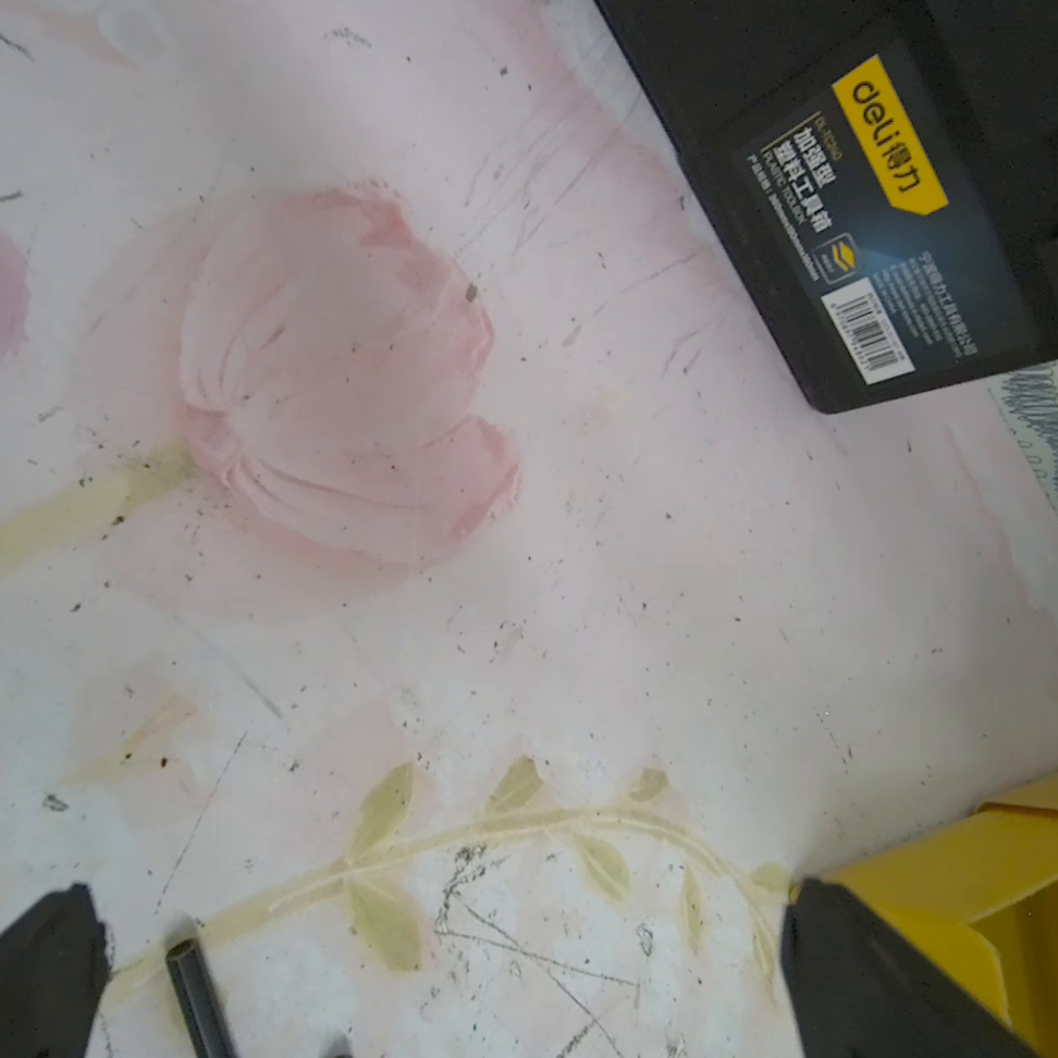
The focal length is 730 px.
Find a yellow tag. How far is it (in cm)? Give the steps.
Pixel: (869, 101)
Endpoints: (854, 69), (926, 215)
Apparent span = sqrt((926 - 854)^2 + (215 - 69)^2) = 163 px
Actual span ≈ 5.4 cm
Depth = focal length * actual span / apparent span = 730 * 5.4 / 163 = 24.2 cm
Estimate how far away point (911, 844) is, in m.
0.312
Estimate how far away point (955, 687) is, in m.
0.373
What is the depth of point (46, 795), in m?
0.158
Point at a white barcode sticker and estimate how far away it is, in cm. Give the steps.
Pixel: (854, 305)
Endpoints: (844, 286), (890, 378)
Apparent span = sqrt((890 - 844)^2 + (378 - 286)^2) = 103 px
Actual span ≈ 4.1 cm
Depth = focal length * actual span / apparent span = 730 * 4.1 / 103 = 29.1 cm
